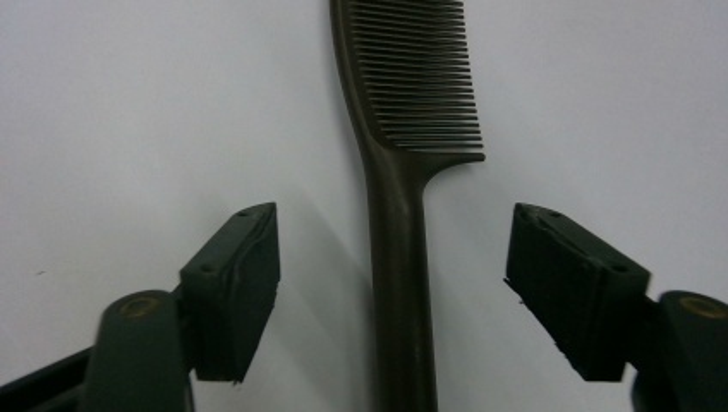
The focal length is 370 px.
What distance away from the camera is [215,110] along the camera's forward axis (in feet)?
0.406

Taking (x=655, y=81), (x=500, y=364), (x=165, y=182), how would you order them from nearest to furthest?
1. (x=165, y=182)
2. (x=500, y=364)
3. (x=655, y=81)

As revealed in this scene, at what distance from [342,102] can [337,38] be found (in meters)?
0.021

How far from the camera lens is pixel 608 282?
65 millimetres

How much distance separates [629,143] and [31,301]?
0.223 m

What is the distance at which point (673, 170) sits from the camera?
0.161m

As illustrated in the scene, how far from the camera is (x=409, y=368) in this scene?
0.309 ft

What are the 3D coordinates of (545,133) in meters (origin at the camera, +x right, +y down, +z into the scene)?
(0.073, -0.029, 0.148)

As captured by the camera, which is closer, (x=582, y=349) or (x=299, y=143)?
(x=582, y=349)

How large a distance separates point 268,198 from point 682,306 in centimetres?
10.8

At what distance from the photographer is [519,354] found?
141mm

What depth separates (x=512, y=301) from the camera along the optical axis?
0.142 metres

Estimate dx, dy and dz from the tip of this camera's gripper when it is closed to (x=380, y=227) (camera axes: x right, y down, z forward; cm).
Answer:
(-0.3, 0.1, 0.8)

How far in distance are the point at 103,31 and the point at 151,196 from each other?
5.5cm

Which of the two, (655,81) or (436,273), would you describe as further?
(655,81)

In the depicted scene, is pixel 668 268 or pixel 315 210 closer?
pixel 315 210

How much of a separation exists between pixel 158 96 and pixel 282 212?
54 mm

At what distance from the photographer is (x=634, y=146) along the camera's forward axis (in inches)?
6.18

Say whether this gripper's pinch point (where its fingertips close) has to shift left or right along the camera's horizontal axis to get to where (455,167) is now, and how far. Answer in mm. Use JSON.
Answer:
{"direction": "right", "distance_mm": 26}

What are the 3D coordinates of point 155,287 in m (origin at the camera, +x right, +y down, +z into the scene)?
(-0.065, 0.026, 0.117)

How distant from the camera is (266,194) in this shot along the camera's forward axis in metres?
0.126

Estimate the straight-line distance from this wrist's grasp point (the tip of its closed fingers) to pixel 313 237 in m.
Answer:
0.031

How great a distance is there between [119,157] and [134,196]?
13 mm

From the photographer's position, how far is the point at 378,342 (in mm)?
98

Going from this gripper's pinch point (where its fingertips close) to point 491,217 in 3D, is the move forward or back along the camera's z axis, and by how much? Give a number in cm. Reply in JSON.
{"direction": "forward", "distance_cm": 2.9}

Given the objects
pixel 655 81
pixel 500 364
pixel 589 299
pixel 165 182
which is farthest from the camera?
pixel 655 81

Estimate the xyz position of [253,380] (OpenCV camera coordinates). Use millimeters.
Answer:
(-36, 57, 121)
